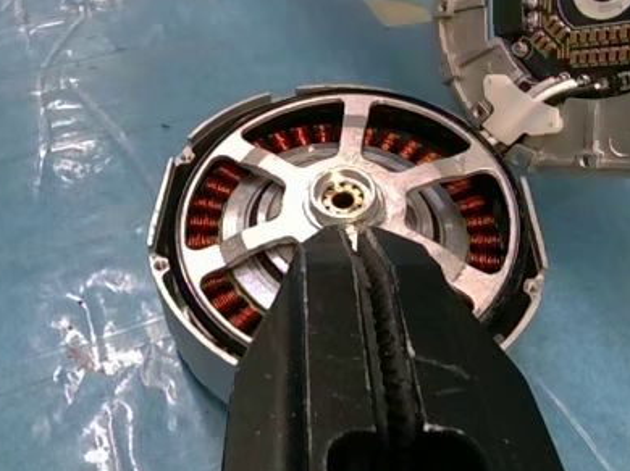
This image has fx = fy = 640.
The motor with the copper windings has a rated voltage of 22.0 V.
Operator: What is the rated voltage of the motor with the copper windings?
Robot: 22.0 V
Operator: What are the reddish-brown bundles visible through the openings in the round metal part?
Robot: Copper wire coils
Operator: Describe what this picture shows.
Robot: A black gripper reaches over the center of a round electric motor with a spoked metal top and copper windings, on a blue surface with another partly visible metal part holding electronics at the upper right.
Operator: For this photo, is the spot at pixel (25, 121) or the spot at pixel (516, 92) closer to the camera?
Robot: the spot at pixel (516, 92)
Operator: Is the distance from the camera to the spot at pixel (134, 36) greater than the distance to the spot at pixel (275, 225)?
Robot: yes
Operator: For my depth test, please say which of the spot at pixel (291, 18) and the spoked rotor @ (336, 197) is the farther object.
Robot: the spot at pixel (291, 18)
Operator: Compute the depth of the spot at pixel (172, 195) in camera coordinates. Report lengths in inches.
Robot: 5.7 inches
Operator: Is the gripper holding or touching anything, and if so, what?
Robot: Possibly touching the motor's central hub
